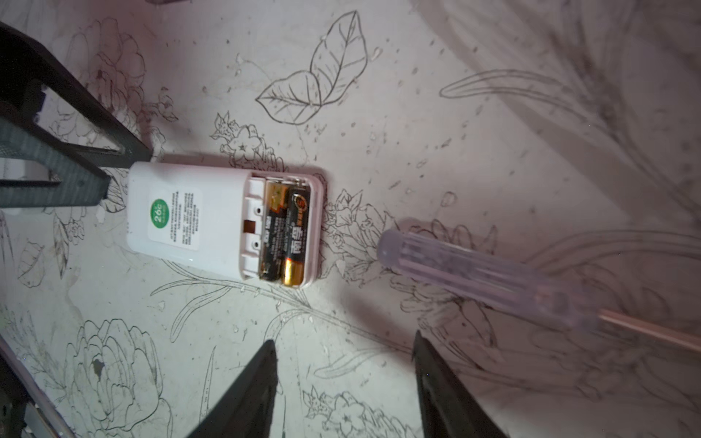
Q1. Depth-wise, the uncovered remote control @ <190, 220> or the spot at pixel <514, 112>: which comes first? Reply in plain English.
A1. Between the uncovered remote control @ <190, 220> and the spot at pixel <514, 112>, the one closer to the camera is the spot at pixel <514, 112>.

Q2. I want to know how far the spot at pixel <408, 209> is from the camera. Reply in plain English.
A2. The distance from the camera to the spot at pixel <408, 209> is 11.2 cm.

Q3. Work out how far the spot at pixel <275, 74> is from the uncovered remote control @ <190, 220>. Reply in plain English.
A3. The straight-line distance between the spot at pixel <275, 74> and the uncovered remote control @ <190, 220> is 8.7 cm.

Q4. Say whether the spot at pixel <564, 396> is located less than 4 cm from the camera that shot this. Answer yes or no.
A4. No.

